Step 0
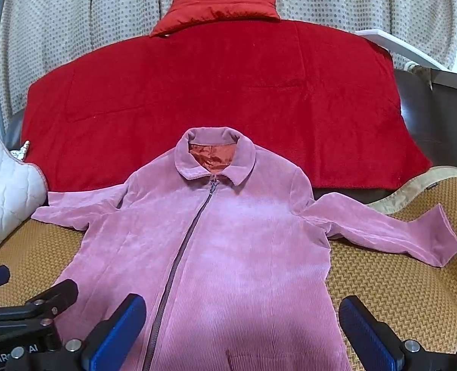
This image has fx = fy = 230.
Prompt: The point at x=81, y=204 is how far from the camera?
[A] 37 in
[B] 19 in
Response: [B]

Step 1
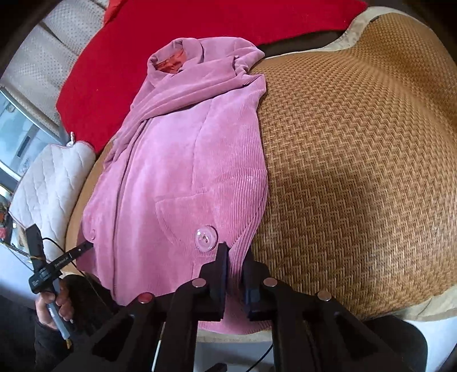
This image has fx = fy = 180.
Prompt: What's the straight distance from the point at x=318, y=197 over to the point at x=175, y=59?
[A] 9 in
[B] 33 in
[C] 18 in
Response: [C]

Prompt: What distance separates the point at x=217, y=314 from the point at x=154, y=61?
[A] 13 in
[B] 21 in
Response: [B]

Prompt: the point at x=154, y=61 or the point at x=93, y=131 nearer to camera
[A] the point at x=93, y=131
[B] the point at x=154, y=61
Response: [B]

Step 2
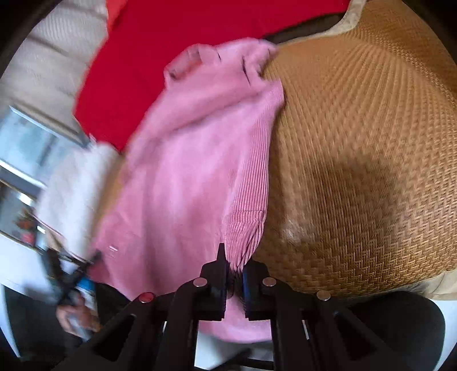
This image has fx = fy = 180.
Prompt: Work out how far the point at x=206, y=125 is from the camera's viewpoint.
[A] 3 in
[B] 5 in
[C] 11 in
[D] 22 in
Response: [C]

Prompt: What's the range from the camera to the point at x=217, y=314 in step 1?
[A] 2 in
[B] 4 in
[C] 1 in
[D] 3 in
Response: [D]

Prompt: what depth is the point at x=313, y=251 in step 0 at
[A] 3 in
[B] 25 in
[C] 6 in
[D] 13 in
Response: [D]

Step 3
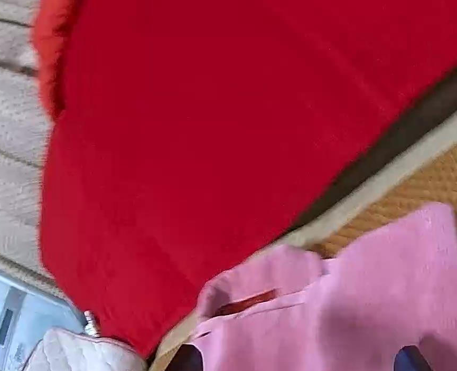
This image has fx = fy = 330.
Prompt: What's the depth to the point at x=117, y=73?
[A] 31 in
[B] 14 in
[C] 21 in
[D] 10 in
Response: [C]

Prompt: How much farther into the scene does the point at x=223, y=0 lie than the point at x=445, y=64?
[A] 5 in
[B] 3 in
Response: [A]

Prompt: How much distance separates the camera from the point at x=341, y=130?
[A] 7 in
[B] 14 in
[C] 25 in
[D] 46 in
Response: [B]

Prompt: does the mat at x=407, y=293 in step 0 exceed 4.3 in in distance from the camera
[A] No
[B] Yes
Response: [B]

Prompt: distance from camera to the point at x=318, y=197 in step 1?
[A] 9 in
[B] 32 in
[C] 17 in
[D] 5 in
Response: [D]

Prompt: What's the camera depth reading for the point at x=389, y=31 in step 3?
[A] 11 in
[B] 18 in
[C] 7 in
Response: [A]

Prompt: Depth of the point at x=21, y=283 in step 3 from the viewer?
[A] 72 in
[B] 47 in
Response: [B]

